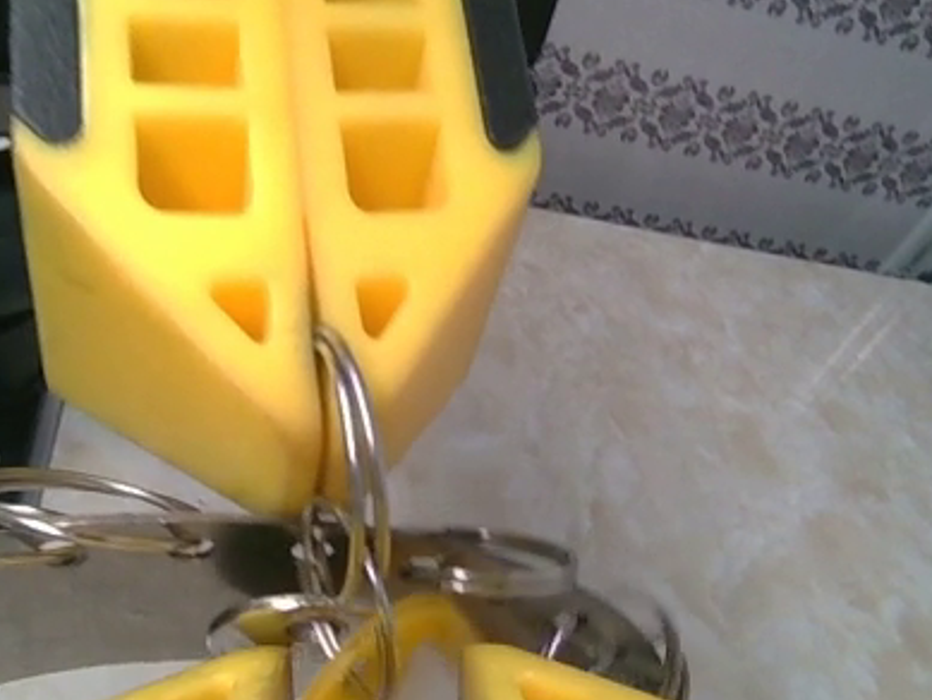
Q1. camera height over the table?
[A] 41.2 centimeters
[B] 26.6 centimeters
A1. [A] 41.2 centimeters

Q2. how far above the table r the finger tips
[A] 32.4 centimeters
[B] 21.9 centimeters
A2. [A] 32.4 centimeters

